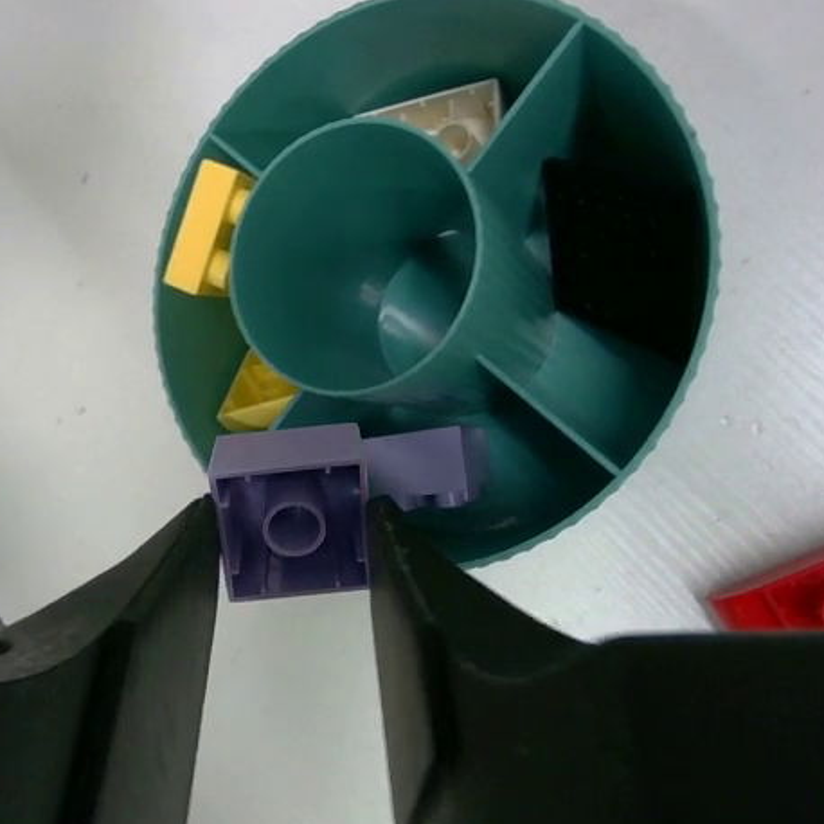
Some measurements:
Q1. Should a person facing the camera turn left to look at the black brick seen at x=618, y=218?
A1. Yes

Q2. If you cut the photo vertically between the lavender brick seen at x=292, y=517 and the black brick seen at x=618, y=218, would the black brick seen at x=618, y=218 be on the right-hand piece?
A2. Yes

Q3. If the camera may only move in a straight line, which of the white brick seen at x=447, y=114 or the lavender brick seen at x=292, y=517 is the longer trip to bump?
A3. The white brick

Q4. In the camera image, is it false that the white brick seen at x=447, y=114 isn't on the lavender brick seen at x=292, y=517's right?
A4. Yes

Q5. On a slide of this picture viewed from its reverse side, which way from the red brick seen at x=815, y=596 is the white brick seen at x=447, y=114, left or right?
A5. Right

